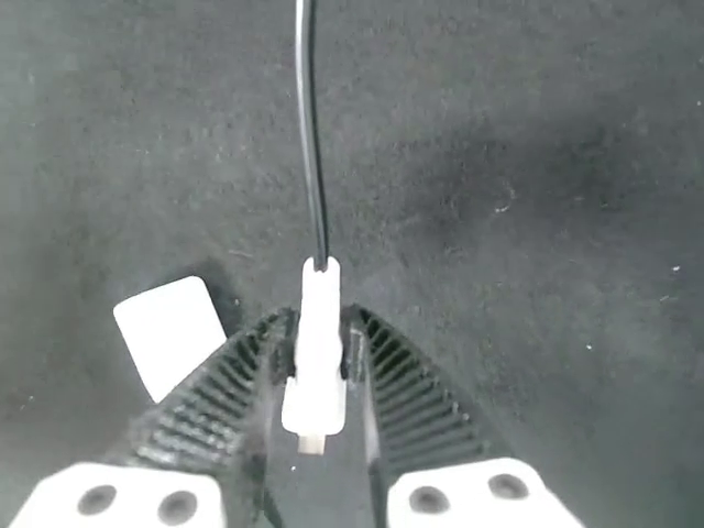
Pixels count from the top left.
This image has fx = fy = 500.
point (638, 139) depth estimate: 17 cm.
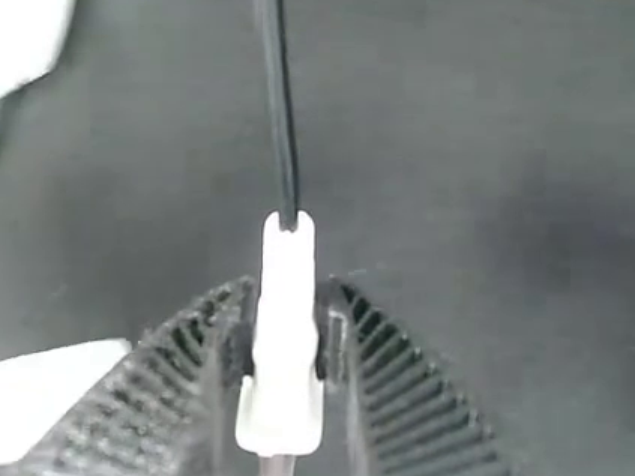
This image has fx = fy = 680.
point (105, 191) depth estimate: 23 cm.
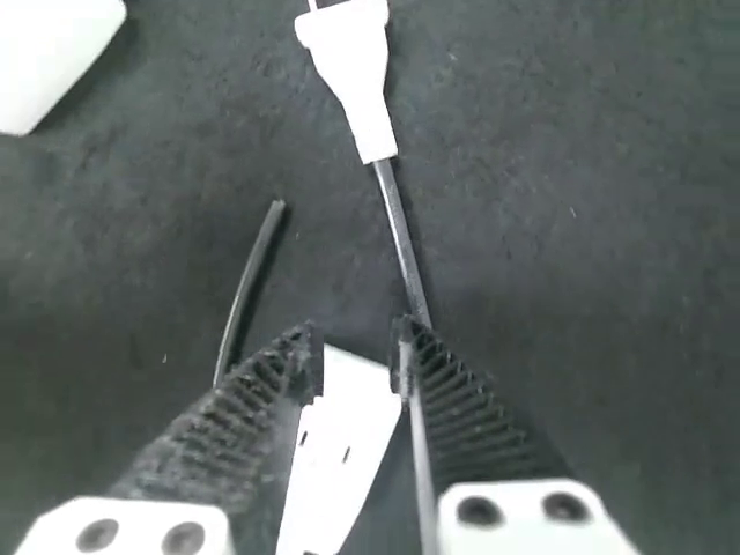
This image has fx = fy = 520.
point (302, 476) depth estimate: 14 cm.
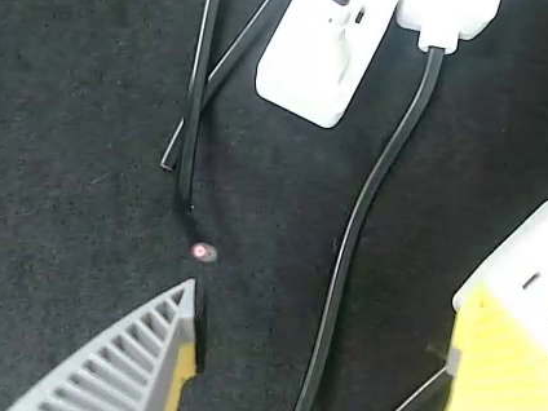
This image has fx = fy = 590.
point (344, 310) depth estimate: 19 cm.
